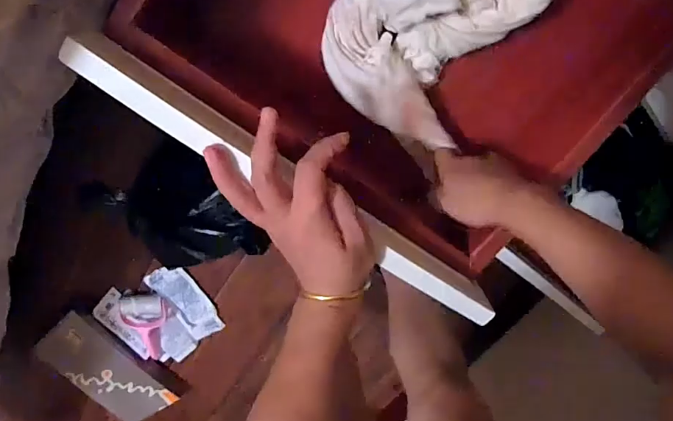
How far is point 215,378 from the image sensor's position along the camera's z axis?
1.130 meters

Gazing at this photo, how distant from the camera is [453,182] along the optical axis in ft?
1.372

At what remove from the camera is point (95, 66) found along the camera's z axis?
0.284 metres

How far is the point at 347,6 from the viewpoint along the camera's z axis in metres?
0.400

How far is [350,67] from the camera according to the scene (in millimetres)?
424

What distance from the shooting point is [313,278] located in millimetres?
358

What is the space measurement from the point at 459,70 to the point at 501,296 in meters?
0.660

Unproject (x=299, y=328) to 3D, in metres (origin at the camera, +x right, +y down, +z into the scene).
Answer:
(-0.031, 0.091, 0.344)

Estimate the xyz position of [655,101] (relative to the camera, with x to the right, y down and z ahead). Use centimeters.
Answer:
(40.4, -15.2, 46.9)

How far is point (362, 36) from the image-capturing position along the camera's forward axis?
416mm

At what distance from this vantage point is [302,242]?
33.9 centimetres

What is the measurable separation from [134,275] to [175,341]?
193mm

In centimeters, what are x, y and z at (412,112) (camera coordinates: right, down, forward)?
(7.5, -10.0, 45.0)

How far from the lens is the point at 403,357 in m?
0.676
